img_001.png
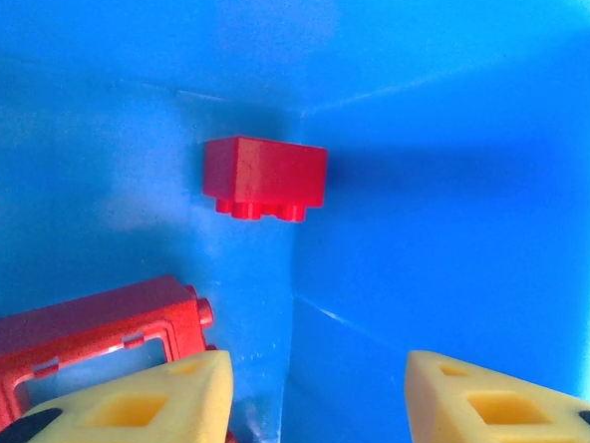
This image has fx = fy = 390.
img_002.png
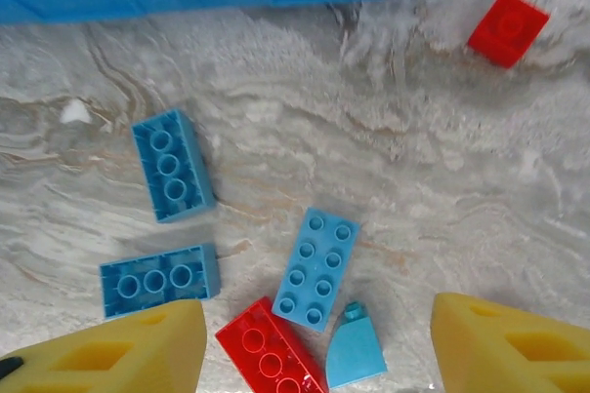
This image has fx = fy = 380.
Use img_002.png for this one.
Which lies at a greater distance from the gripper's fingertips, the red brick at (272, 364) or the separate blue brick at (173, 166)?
the separate blue brick
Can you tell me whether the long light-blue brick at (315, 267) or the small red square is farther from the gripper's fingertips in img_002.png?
the small red square
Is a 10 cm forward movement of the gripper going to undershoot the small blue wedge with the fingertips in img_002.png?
no
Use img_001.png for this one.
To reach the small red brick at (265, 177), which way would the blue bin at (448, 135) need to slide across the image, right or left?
left
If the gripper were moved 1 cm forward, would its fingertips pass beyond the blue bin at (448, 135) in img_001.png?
no
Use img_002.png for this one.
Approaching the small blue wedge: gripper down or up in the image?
down
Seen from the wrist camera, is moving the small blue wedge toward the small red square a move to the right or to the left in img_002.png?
right
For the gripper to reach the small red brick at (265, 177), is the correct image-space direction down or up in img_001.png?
up
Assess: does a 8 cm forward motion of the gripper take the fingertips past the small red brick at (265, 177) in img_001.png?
yes
